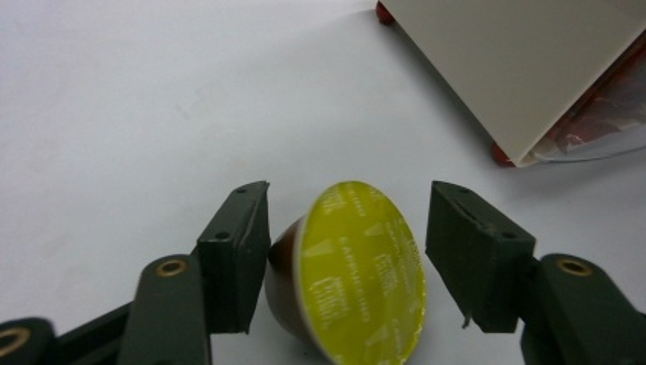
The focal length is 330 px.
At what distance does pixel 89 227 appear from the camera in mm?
131

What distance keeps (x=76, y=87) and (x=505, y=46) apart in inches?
8.10

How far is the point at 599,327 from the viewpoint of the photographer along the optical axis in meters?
0.051

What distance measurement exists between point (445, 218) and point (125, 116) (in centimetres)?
15.7

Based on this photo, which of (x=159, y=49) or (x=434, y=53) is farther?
(x=159, y=49)

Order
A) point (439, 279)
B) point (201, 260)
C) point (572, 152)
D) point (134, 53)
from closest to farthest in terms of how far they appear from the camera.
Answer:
point (201, 260)
point (439, 279)
point (572, 152)
point (134, 53)

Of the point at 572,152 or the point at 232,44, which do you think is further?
the point at 232,44

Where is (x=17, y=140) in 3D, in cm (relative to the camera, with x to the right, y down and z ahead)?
(-14.3, -2.0, 15.3)

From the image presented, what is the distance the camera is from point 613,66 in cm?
9.4

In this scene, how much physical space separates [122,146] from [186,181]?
3.9 cm

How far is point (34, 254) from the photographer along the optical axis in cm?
12.4

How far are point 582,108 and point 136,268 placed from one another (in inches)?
6.59

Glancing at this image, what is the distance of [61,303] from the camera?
115mm

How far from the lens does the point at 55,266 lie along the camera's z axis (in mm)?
122

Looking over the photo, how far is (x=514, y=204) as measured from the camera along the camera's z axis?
146mm

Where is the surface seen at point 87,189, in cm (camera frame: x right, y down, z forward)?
(-10.1, 0.3, 14.1)

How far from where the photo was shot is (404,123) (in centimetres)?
17.0
